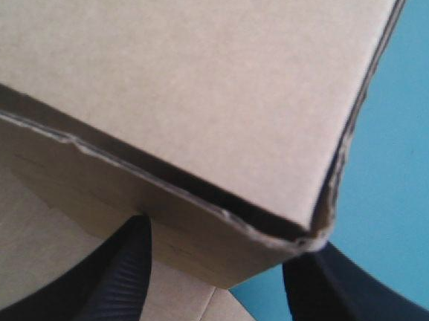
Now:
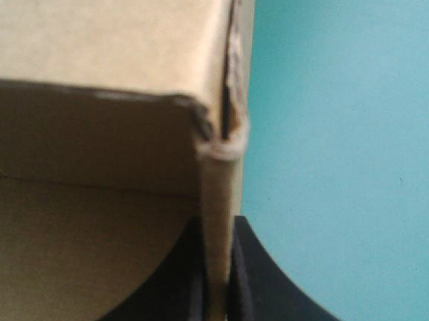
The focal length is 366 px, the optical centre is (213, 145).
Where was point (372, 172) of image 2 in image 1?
[394, 145]
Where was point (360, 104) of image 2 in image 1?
[408, 75]
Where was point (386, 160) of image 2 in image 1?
[412, 136]
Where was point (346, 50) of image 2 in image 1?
[413, 12]
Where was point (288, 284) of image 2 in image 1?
on the gripper
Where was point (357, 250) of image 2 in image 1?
[356, 209]
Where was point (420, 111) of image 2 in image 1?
out of view
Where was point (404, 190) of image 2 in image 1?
[417, 168]
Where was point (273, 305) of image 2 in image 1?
on the gripper
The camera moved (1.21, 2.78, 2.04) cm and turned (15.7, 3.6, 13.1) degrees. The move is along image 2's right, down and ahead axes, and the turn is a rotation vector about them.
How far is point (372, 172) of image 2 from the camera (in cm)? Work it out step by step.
In image 1: (394, 145)
Lens distortion: small
Without the rotation = (394, 145) rotated by (-15.7, -3.6, -13.1) degrees = (377, 206)
Parallax in y = 206 − 172 = 34 px
Pixels from centre = 206 − 145 = 61 px
Depth = (focal length × move down − pixels from centre × move ahead) / parallax = (366 × 2.78 − 61 × 2.04) / 34 = (1017.48 − 124.44) / 34 = 893.04 / 34 = 26.3 cm
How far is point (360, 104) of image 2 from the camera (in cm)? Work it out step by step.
In image 1: (408, 75)
Lens distortion: small
Without the rotation = (408, 75) rotated by (-15.7, -3.6, -13.1) degrees = (366, 139)
Parallax in y = 139 − 104 = 35 px
Pixels from centre = 139 − 145 = -6 px
Depth = (focal length × move down − pixels from centre × move ahead) / parallax = (366 × 2.78 − (-6) × 2.04) / 35 = (1017.48 − (-12.24)) / 35 = 1029.72 / 35 = 29.4 cm
